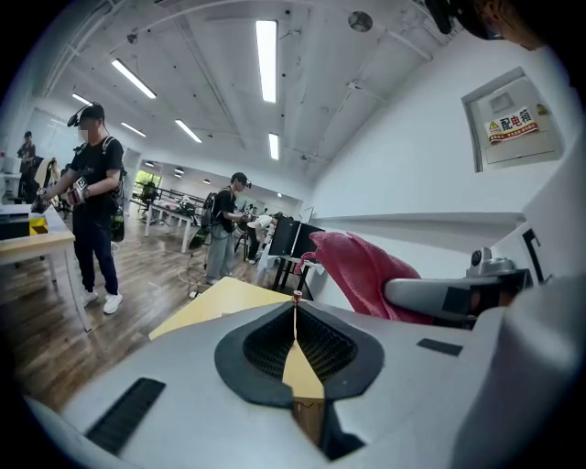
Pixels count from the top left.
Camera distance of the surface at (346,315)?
Roughly 8 centimeters from the viewpoint.
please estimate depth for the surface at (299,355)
I'd say 44 centimeters.
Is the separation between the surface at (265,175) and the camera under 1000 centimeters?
Yes
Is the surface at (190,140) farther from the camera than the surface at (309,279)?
Yes
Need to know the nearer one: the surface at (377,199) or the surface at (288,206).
Looks like the surface at (377,199).
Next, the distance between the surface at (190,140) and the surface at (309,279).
My estimate is 623 centimeters.
